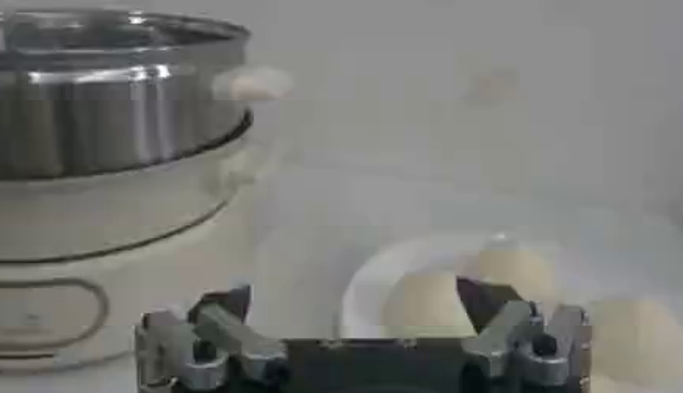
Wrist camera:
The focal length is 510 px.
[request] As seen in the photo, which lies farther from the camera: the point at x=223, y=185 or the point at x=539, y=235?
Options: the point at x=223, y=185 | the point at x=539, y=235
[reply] the point at x=539, y=235
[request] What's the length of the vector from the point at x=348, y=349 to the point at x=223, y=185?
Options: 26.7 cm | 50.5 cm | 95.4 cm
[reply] 26.7 cm
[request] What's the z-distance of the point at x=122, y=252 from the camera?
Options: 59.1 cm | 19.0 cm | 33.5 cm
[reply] 33.5 cm
